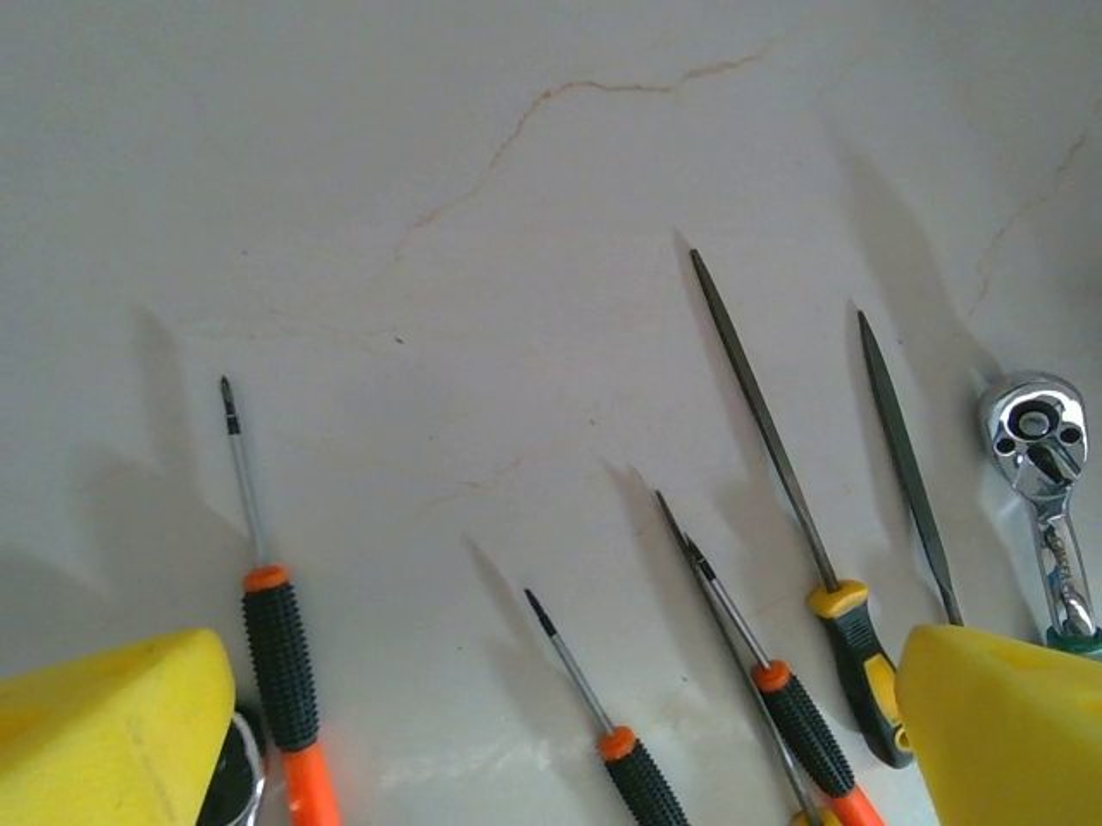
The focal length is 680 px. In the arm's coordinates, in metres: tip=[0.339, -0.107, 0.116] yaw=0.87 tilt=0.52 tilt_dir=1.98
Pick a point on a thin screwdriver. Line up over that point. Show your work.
Thin screwdriver: pixel (644, 790)
Spot straight below the gripper: (477, 542)
Error right in the picture ~ 0.046 m
Error up in the picture ~ -0.073 m
Picture right, in the arm's axes = (cos(yaw), sin(yaw)) = (cos(0.87), sin(0.87)) = (0.645, 0.764)
Picture up, in the arm's axes = (-sin(yaw), cos(yaw)) = (-0.764, 0.645)
Move = error right * picture right + error up * picture up = 0.046 * (0.645, 0.764) + (-0.073) * (-0.764, 0.645) = (0.085, -0.012) m
Target = tip + move = (0.339, -0.107) + (0.085, -0.012) = (0.424, -0.119) m
Length of the move = sqrt(0.085**2 + (-0.012)**2) = 0.086 m
Already lined up (within 0.02 m)? 0.086 >= 0.02, so no
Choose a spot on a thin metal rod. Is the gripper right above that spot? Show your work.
Thin metal rod: pixel (720, 317)
Spot straight below the gripper: (477, 542)
Error right in the picture ~ 0.073 m
Error up in the picture ~ 0.063 m
Picture right, in the arm's axes = (cos(yaw), sin(yaw)) = (cos(0.87), sin(0.87)) = (0.645, 0.764)
Picture up, in the arm's axes = (-sin(yaw), cos(yaw)) = (-0.764, 0.645)
Move = error right * picture right + error up * picture up = 0.073 * (0.645, 0.764) + 0.063 * (-0.764, 0.645) = (-0.001, 0.096) m
Target = tip + move = (0.339, -0.107) + (-0.001, 0.096) = (0.338, -0.011) m
Length of the move = sqrt((-0.001)**2 + 0.096**2) = 0.096 m
Lined up (within 0.02 m)? 0.096 >= 0.02, so no
